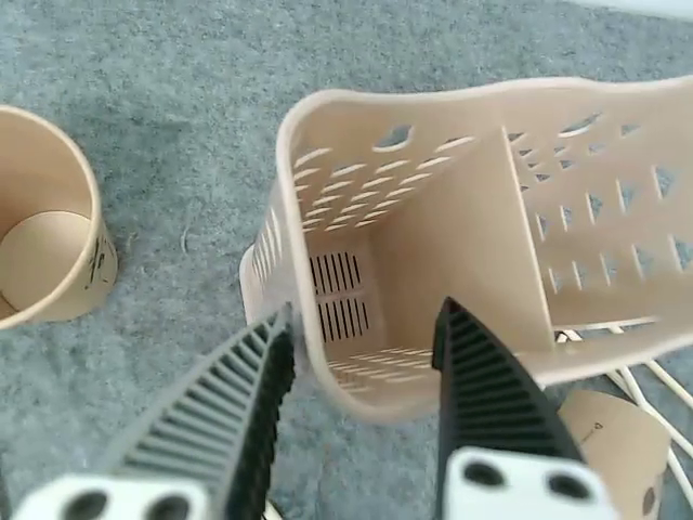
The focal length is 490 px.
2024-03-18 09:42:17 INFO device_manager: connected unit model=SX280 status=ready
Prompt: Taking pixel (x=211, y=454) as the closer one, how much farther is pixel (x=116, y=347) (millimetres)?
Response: 158

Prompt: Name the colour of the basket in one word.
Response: Beige

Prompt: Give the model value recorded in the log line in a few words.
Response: SX280

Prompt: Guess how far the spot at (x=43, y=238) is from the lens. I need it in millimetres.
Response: 240

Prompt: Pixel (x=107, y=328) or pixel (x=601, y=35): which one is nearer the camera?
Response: pixel (x=107, y=328)

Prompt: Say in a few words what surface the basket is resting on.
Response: A grey, carpet-like surface.

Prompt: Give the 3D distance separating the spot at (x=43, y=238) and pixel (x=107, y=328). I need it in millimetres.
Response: 53

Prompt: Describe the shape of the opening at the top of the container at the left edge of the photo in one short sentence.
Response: The opening is round.

